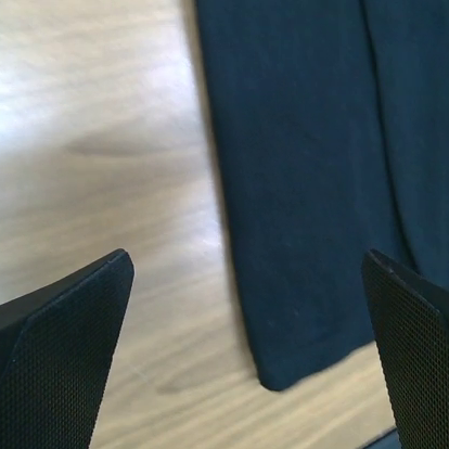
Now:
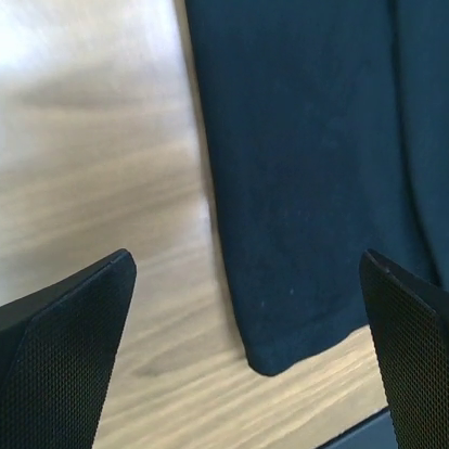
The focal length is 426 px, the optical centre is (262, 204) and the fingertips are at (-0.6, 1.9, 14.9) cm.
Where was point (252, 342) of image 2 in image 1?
[262, 360]
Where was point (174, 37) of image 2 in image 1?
[194, 97]
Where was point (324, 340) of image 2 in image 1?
[329, 358]
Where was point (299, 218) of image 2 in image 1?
[302, 247]
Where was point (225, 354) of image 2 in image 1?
[238, 373]
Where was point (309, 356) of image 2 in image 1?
[315, 373]
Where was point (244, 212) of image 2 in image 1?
[254, 241]
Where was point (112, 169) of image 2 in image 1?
[141, 205]
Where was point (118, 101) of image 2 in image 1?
[148, 148]
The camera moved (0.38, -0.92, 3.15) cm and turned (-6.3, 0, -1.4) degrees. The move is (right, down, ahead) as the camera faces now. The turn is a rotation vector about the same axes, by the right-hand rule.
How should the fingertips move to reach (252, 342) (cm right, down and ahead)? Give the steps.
In image 1: (262, 360)
Lens distortion: small
Corrected for the turn = (262, 360) rotated by (6.3, 0, 1.4) degrees = (259, 309)
Parallax in y = 309 - 342 = -33 px
Pixels from centre = 309 - 204 = 105 px
Depth = (focal length * move down - pixels from centre * move ahead) / parallax = (426 * (-0.92) - 105 * 3.15) / (-33) = (-391.92 - 330.75) / (-33) = -722.67 / (-33) = 21.9 cm
Right of the camera = (x - centre x) * depth / focal length = (252 - 262) * 21.9 / 426 = -0.5 cm
Down from the camera = (y - centre y) * depth / focal length = (342 - 204) * 21.9 / 426 = 7.1 cm
Offset = (right, down, depth) - fingertips = (-0.5, 7.1, 21.9) - (-0.6, 1.9, 14.9) = (0.1, 5.2, 7.0) cm
Between the fingers? no
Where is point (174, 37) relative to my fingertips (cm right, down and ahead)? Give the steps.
In image 1: (194, 97)
Lens distortion: small
Corrected for the turn = (194, 97) rotated by (6.3, 0, 1.4) degrees = (195, 44)
Parallax in x = 195 - 174 = 21 px
Pixels from centre = 195 - 262 = -67 px
Depth = (focal length * move right - pixels from centre * move ahead) / parallax = (426 * 0.38 - (-67) * 3.15) / 21 = (161.88 - (-211.05)) / 21 = 372.93 / 21 = 17.8 cm
Right of the camera = (x - centre x) * depth / focal length = (174 - 262) * 17.8 / 426 = -3.7 cm
Down from the camera = (y - centre y) * depth / focal length = (37 - 204) * 17.8 / 426 = -7.0 cm
Offset = (right, down, depth) - fingertips = (-3.7, -7.0, 17.8) - (-0.6, 1.9, 14.9) = (-3.1, -8.9, 2.9) cm
Between the fingers? no
